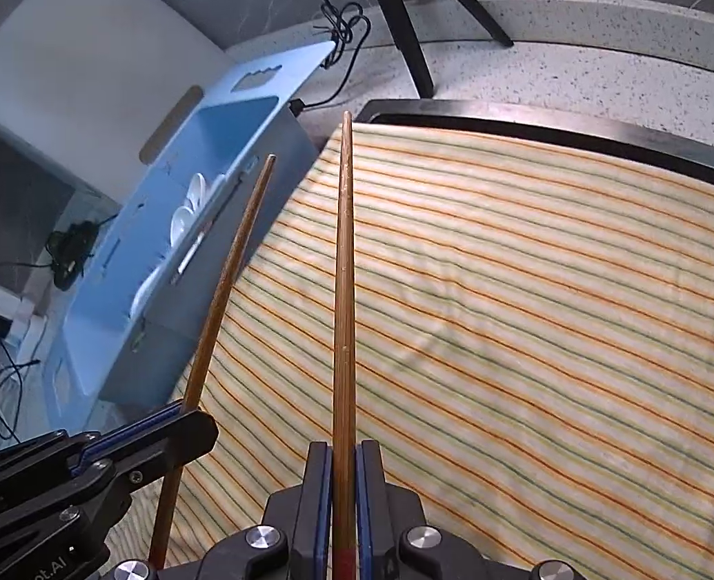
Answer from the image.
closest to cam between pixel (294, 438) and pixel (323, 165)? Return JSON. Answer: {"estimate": "pixel (294, 438)"}
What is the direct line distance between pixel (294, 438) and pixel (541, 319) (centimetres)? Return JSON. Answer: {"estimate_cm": 13.5}
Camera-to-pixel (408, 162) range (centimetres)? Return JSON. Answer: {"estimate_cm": 25.9}
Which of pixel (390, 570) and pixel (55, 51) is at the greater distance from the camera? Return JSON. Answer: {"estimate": "pixel (55, 51)"}
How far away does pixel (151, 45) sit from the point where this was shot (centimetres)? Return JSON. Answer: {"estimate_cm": 48.7}
